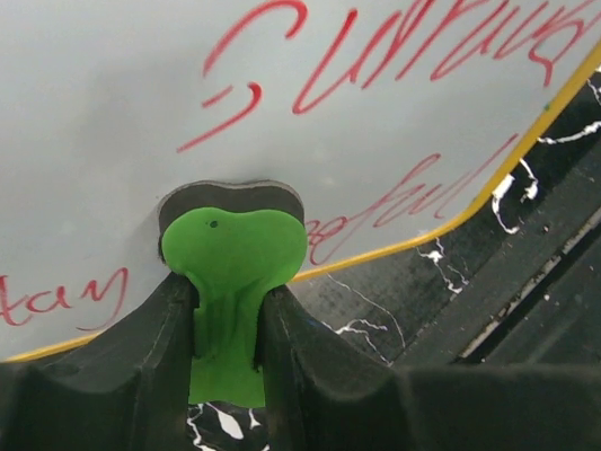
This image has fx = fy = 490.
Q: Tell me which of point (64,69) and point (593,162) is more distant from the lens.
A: That's point (593,162).
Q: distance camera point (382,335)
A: About 22.7 centimeters.
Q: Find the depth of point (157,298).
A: It's roughly 11.3 centimeters from the lens.
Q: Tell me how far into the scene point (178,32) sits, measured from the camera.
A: That's 8.9 centimeters.
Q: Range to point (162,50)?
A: 9.2 centimeters from the camera.
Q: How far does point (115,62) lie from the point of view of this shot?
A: It's about 9.0 centimeters away.
